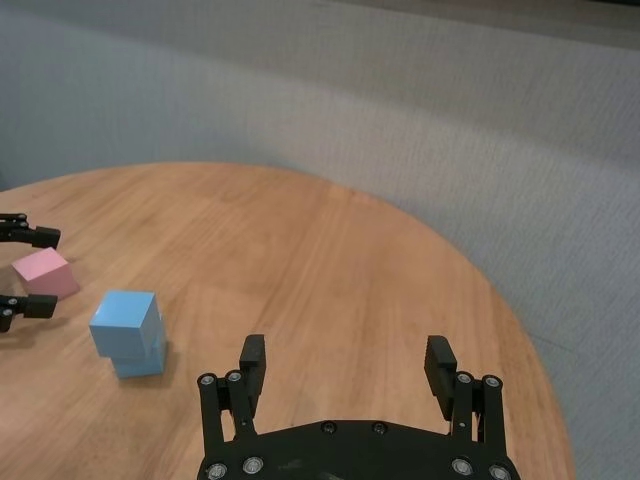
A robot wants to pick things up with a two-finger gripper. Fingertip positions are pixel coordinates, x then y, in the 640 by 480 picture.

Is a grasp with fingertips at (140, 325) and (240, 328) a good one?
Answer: No

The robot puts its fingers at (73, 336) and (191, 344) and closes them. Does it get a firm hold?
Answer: Yes

